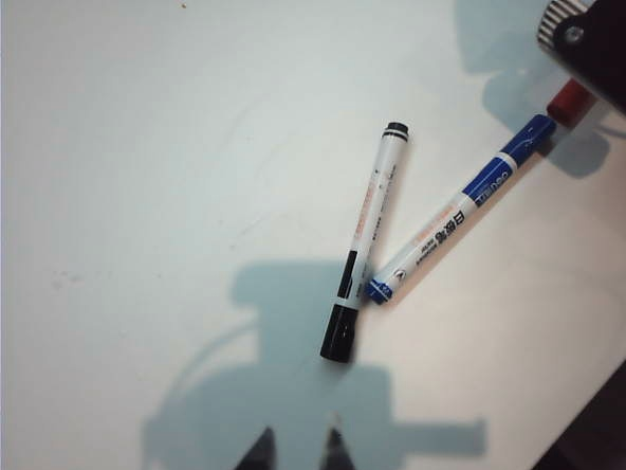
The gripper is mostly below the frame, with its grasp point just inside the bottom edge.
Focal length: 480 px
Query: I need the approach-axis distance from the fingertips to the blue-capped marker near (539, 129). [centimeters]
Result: Estimated 21 centimeters.
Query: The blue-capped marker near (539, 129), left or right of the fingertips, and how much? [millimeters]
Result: About 117 millimeters right.
